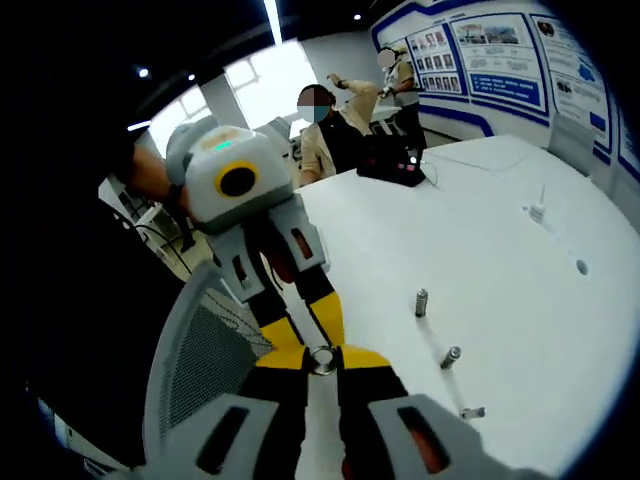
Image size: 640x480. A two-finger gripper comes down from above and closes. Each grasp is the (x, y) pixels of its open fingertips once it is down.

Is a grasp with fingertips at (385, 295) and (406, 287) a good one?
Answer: No

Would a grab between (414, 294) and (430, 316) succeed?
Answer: Yes

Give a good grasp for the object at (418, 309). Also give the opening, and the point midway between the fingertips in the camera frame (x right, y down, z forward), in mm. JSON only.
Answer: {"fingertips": [[408, 304], [434, 306]], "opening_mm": 37, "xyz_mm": [132, 78, 257]}

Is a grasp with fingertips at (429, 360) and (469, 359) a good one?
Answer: Yes

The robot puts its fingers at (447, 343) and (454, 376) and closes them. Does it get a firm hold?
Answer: Yes

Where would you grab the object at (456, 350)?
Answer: [[438, 352], [461, 367]]

